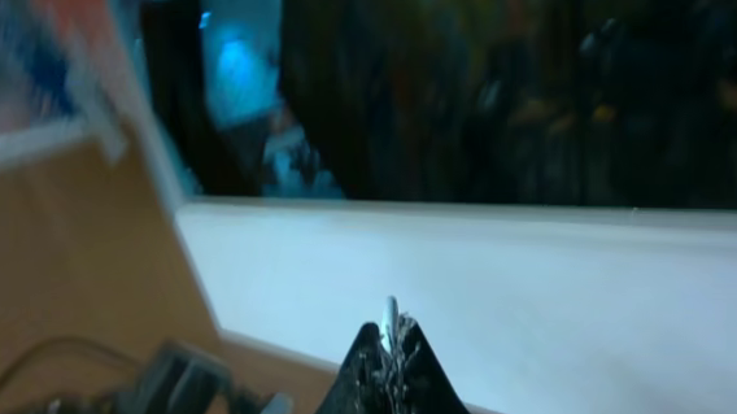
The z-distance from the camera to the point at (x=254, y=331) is 1.07 meters.
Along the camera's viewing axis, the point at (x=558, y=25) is 1.02 meters out.
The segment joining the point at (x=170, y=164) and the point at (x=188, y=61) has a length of 0.34 meters.
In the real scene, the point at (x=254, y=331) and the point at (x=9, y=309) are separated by 0.50 meters, point to point.
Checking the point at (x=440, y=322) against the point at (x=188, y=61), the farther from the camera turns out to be the point at (x=188, y=61).
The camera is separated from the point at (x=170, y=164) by 1.14 meters.
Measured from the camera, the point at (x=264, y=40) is 1.18 meters away.
